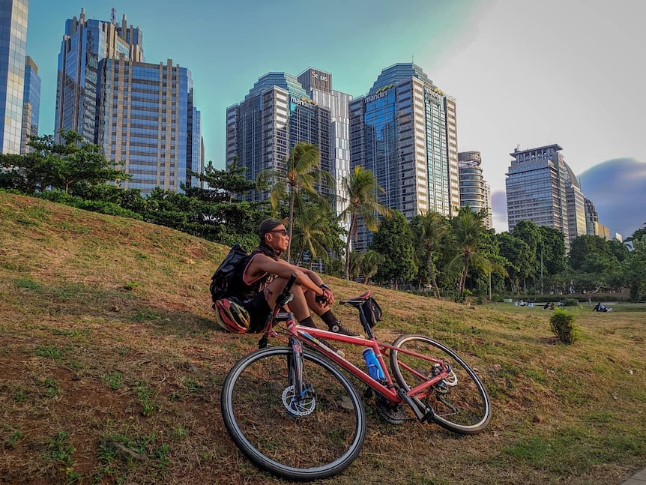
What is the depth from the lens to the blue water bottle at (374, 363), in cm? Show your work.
Edges: (366, 348), (380, 381)
Physical size across the view ~ 31.4 cm
Apparent size = sqrt((380 - 366)**2 + (381 - 348)**2) = 36 px
Focal length ~ 400 px
Depth = focal length * physical size / apparent size = 400 * 31.4 / 36 = 348.9 cm
